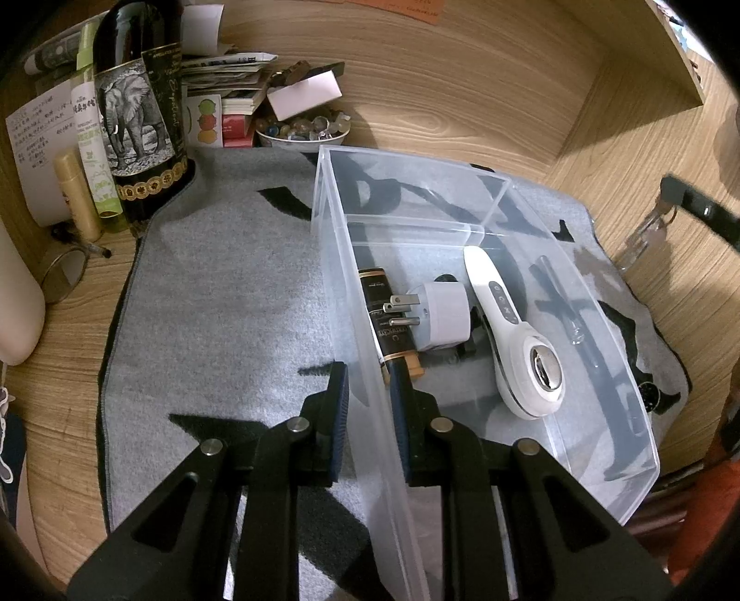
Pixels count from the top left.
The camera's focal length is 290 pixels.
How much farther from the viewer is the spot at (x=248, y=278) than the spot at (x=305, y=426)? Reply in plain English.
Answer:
With the spot at (x=305, y=426) set to zero depth, the spot at (x=248, y=278) sits at 8.7 cm.
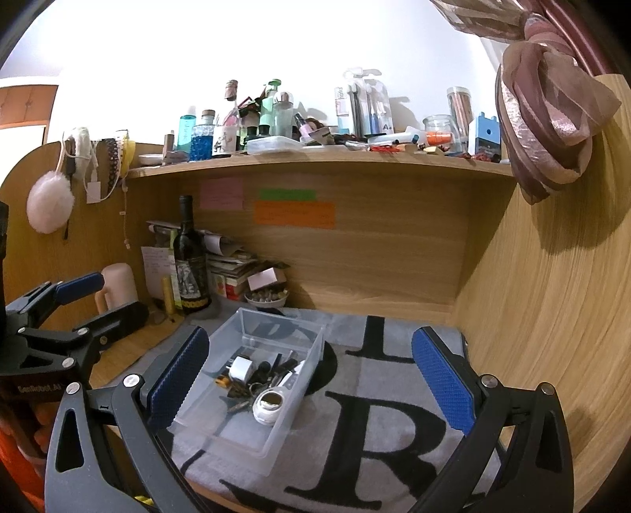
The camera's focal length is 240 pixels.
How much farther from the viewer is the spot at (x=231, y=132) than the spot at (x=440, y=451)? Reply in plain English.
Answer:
With the spot at (x=440, y=451) set to zero depth, the spot at (x=231, y=132) sits at 16.5 cm.
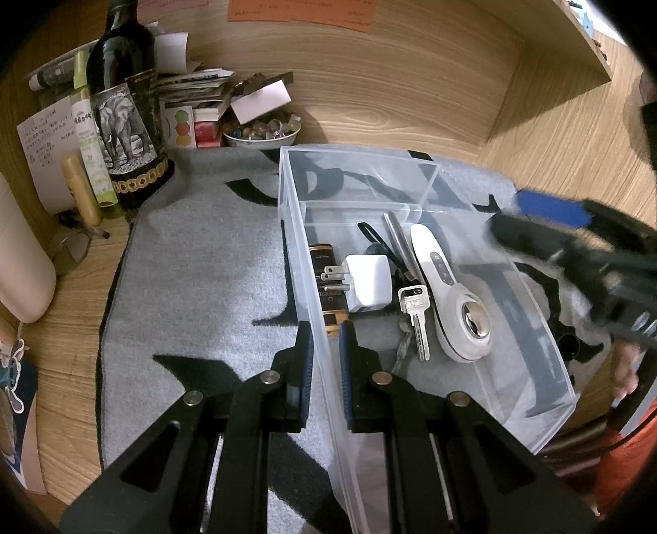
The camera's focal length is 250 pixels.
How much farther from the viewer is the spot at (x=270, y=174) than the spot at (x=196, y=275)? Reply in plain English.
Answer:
With the spot at (x=196, y=275) set to zero depth, the spot at (x=270, y=174) sits at 6.3 cm.
